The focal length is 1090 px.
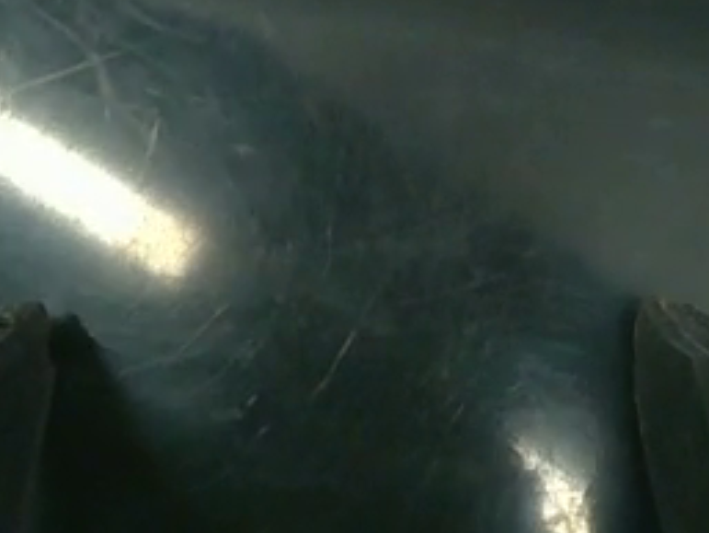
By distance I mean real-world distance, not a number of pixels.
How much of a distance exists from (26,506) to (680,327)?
8.8 cm

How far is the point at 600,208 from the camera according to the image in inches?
6.04

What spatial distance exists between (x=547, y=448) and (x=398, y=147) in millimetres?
47

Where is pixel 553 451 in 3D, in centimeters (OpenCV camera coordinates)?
(2.7, 2.5, 14.9)

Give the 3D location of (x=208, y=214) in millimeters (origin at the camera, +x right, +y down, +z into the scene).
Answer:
(-21, -8, 156)

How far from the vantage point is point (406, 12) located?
158mm

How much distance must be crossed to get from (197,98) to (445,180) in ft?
0.126

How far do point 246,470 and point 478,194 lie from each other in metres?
0.050

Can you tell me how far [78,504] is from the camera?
152 mm

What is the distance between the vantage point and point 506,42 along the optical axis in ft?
0.516

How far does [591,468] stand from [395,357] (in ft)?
0.101

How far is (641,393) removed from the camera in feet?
0.485

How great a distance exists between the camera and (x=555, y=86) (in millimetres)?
156

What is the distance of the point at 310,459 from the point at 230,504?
0.012 m

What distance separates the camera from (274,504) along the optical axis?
0.150 m

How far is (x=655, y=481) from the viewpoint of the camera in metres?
0.144

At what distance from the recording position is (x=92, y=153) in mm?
158

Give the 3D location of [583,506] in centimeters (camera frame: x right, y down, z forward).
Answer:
(3.1, 3.2, 14.8)
